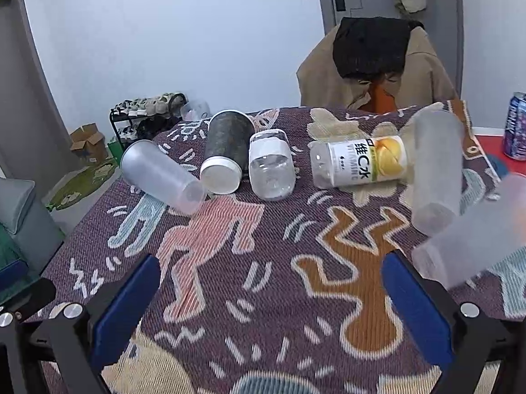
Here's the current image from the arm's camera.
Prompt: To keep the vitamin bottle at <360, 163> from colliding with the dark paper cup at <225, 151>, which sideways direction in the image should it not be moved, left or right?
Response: Left.

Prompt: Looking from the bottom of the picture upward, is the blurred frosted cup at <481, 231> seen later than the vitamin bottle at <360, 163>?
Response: No.

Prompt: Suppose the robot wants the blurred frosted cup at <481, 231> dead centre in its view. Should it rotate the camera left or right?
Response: Right.

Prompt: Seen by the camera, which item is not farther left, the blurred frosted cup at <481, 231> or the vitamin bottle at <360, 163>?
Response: The blurred frosted cup.

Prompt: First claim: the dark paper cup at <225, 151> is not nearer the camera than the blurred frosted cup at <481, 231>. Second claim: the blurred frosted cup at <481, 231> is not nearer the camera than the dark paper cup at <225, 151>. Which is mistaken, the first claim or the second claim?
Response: The second claim.

